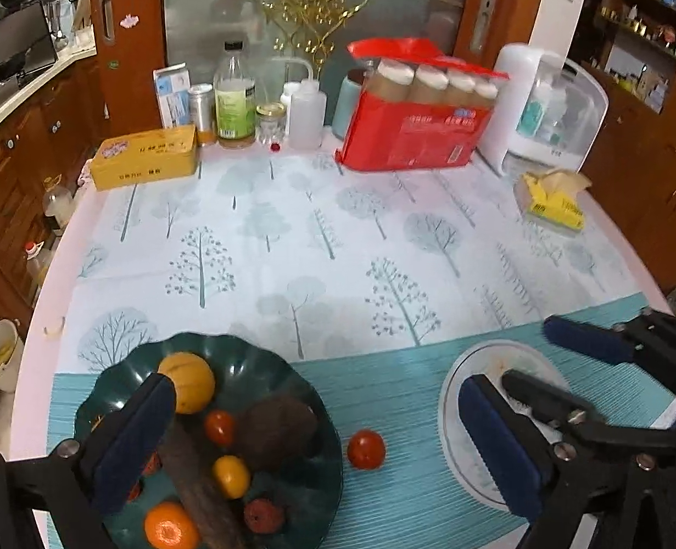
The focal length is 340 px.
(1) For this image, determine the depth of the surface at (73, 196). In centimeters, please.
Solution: roughly 138.3 centimeters
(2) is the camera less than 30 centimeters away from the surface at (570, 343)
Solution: yes
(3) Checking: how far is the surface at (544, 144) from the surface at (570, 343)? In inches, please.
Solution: roughly 22.7 inches
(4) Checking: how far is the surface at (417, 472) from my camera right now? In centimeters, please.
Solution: roughly 26.5 centimeters
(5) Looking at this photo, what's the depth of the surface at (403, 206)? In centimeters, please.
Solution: roughly 51.1 centimeters
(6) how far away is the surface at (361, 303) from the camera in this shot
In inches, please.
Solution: roughly 14.9 inches
